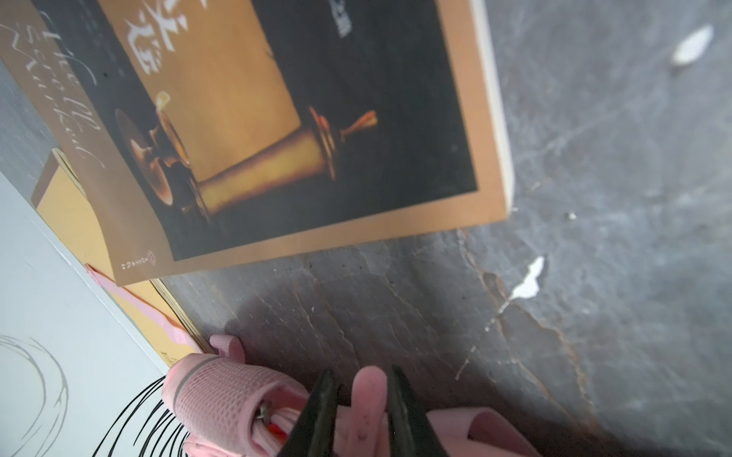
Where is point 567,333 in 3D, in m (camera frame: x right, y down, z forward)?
(0.062, 0.029, 0.078)

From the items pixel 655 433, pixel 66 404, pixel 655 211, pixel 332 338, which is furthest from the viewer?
pixel 66 404

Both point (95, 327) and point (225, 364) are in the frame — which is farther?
point (95, 327)

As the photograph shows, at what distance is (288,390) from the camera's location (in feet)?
0.41

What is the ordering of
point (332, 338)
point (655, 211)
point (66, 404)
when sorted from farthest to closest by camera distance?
point (66, 404) → point (332, 338) → point (655, 211)

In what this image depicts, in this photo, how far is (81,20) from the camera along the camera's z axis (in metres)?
0.09

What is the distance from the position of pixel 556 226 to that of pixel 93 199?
222mm

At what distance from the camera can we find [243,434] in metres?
0.11

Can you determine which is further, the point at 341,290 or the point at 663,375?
the point at 341,290

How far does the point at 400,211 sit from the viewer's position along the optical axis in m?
0.06

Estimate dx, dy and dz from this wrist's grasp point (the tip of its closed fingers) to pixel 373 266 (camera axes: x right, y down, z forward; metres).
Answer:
(0.005, -0.038, 0.008)

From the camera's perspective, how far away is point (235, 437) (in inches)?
4.42

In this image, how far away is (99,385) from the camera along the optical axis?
38.6 centimetres

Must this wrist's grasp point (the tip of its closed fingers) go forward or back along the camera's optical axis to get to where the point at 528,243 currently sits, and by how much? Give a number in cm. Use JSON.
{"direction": "back", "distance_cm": 2.3}

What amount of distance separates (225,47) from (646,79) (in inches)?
3.67

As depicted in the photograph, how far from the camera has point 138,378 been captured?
42.1 cm

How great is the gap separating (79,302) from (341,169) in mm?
529

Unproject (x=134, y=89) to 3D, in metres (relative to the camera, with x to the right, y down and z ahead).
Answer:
(-0.083, -0.048, 0.092)

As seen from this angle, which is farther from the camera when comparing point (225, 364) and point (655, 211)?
point (225, 364)

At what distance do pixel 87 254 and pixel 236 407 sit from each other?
1.002 ft

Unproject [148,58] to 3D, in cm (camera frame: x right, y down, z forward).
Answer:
(-6.9, -5.2, 8.2)

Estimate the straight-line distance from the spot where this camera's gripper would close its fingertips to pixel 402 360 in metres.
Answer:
0.04

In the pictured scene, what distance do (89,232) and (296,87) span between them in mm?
304

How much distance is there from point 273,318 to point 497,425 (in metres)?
0.13

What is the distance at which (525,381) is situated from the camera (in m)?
0.10

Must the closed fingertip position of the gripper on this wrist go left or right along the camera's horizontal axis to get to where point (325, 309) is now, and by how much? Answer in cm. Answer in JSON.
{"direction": "left", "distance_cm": 1.9}

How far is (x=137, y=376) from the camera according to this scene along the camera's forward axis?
420mm
